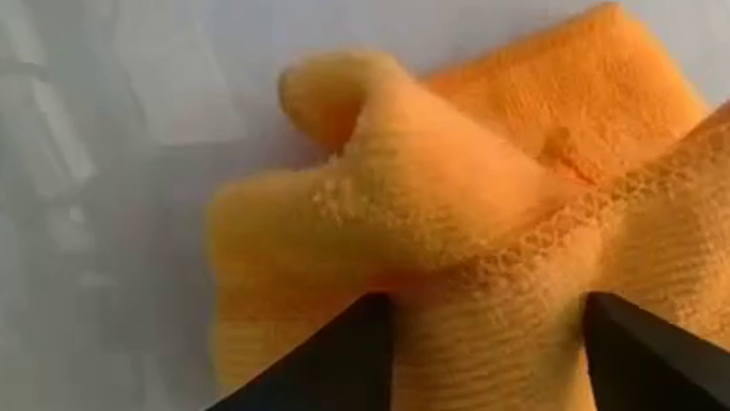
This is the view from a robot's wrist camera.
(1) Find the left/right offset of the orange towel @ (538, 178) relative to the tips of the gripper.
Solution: right: 7 millimeters
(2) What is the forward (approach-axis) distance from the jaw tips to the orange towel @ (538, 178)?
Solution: 7 millimeters
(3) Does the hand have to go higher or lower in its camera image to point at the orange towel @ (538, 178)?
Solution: up
